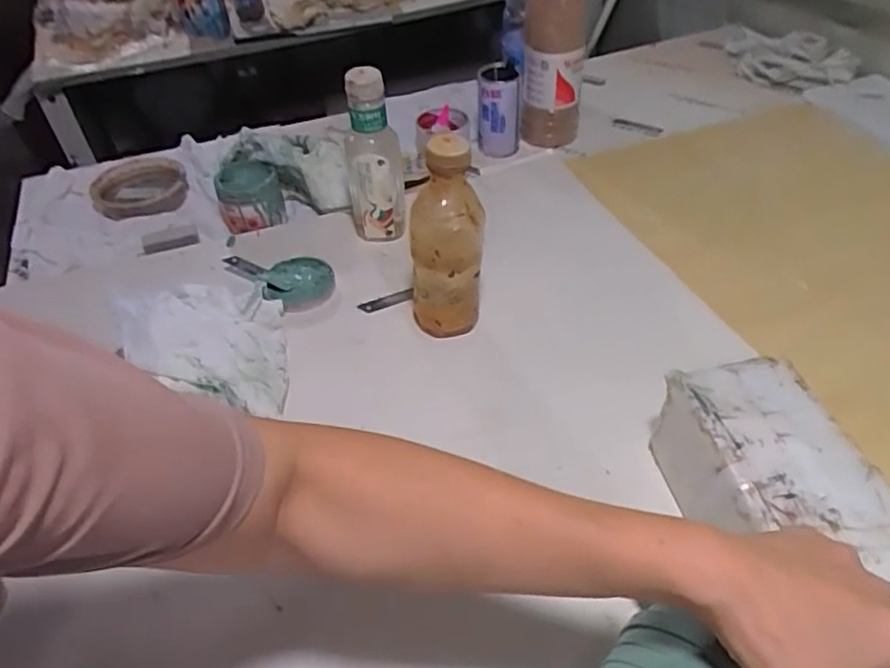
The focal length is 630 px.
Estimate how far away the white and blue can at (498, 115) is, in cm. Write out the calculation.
Edge pixels: (498, 61), (498, 157)
Physical size: about 14.6 cm
Size in the image = 157 - 61 = 96 px
Distance = focal length * physical size / size in the image = 630 * 14.6 / 96 = 95.8 cm
